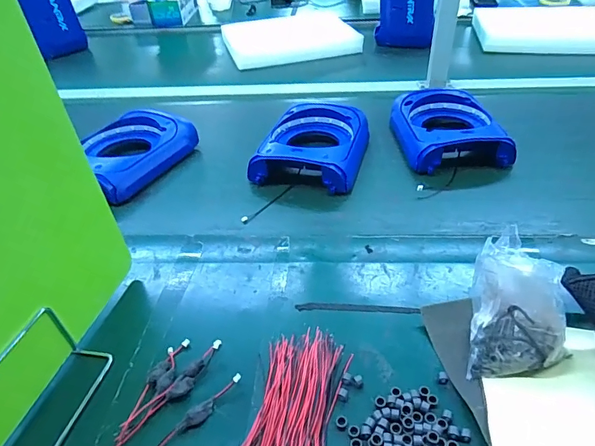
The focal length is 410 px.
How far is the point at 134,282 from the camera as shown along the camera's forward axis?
53.3 cm

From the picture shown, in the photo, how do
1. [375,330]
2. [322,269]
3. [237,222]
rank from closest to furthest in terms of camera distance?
[375,330], [322,269], [237,222]

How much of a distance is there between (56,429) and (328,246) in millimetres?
346

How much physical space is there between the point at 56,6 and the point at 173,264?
0.933 metres

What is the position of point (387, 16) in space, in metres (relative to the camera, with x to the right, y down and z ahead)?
(0.229, -0.526, 1.039)

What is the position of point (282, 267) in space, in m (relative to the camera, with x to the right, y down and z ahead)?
(-0.019, 0.057, 0.530)

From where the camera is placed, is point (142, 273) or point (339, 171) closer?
point (142, 273)

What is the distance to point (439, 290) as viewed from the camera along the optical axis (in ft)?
1.571

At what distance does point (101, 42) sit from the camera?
1239 mm

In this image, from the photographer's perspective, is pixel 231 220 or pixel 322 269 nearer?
pixel 322 269

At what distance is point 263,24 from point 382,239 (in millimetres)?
866

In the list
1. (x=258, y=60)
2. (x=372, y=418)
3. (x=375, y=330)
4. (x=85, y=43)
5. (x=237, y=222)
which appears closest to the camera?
(x=372, y=418)

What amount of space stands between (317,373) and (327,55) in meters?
0.862

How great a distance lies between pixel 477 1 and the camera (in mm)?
1265

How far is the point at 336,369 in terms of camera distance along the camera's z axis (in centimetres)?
40.3

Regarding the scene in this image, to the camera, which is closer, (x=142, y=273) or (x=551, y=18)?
(x=142, y=273)

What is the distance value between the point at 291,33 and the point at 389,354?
950mm

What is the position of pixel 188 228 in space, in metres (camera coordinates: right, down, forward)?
(-0.158, 0.007, 0.610)

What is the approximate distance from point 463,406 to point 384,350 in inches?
3.55

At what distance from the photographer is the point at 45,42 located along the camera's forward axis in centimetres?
110.4

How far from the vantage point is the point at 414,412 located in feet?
1.186

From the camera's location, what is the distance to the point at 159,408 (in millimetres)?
393

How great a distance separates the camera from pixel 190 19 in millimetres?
1345
